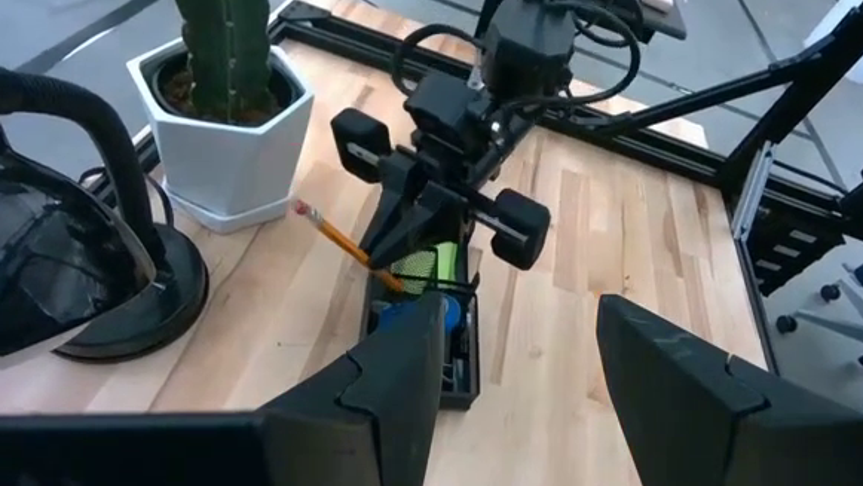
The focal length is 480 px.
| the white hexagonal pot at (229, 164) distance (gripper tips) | 37.9 centimetres. |
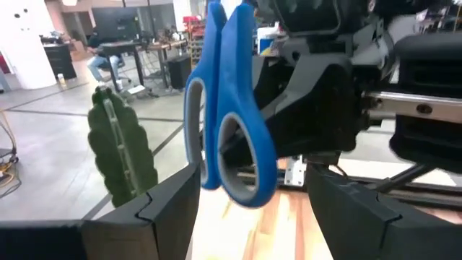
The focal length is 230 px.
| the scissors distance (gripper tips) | 4.7 centimetres. |
